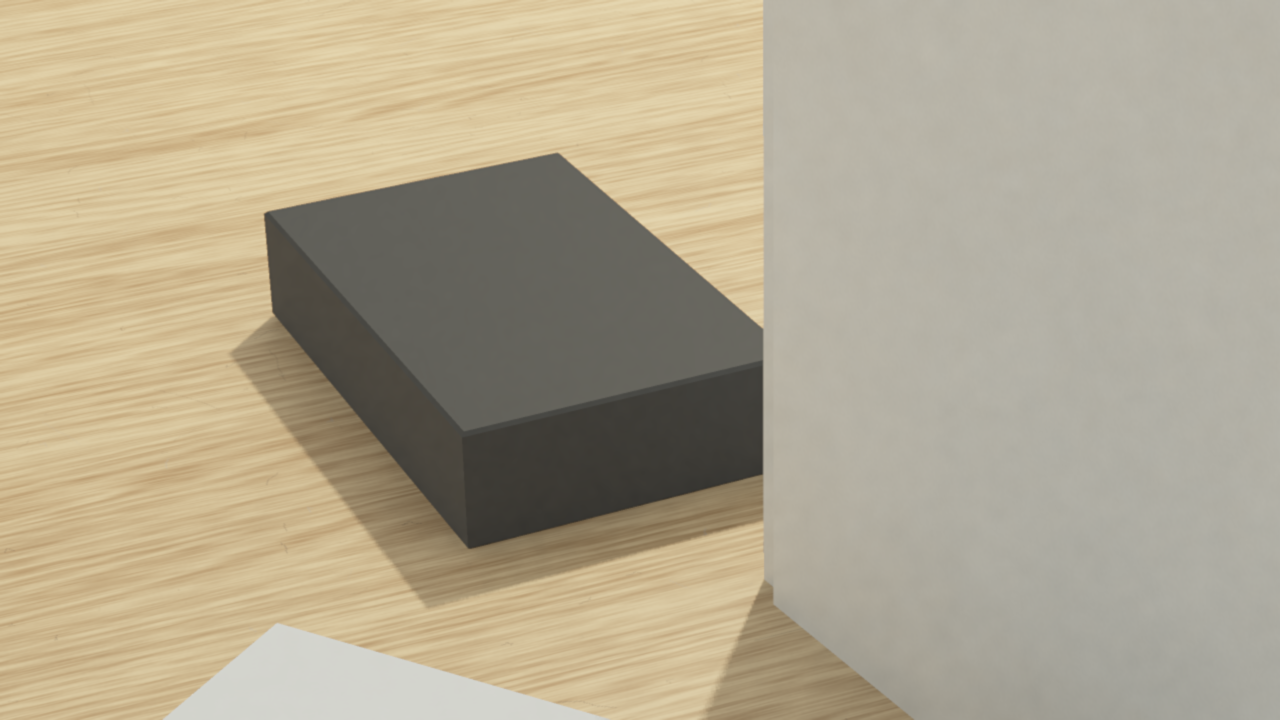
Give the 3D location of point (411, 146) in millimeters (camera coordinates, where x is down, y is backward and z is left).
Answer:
(-57, -777, 61)

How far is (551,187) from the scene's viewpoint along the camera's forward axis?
68.4 cm

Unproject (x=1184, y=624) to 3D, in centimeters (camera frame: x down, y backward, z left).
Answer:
(4.1, -45.5, -8.5)

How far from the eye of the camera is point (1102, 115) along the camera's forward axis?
1.444 ft

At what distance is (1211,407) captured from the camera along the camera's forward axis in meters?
0.435

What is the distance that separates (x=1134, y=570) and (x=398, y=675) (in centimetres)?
12.0

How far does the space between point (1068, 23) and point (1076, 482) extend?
7.6 cm

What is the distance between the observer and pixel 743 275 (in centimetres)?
70.3

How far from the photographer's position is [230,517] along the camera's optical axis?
605 mm

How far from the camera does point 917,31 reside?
477 millimetres

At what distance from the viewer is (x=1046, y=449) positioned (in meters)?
0.475

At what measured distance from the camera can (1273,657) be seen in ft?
1.434

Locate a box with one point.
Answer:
(521,345)

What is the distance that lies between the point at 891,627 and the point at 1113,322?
0.102m

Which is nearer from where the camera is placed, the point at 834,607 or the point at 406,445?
the point at 834,607

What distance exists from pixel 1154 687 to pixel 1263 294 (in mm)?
78

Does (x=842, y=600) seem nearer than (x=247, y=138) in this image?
Yes

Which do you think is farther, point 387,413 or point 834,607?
point 387,413
